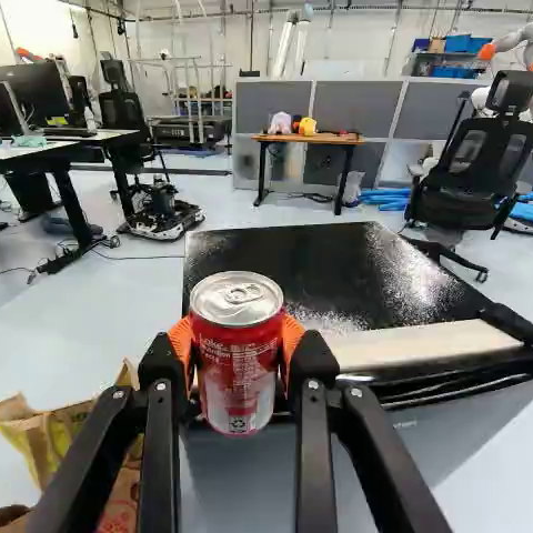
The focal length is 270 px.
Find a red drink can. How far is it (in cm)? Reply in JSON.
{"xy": [238, 372], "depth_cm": 16.2}
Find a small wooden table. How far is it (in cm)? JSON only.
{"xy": [309, 139], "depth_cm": 242.9}
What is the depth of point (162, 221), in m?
2.26
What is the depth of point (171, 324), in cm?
146.0
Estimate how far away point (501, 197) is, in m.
1.59
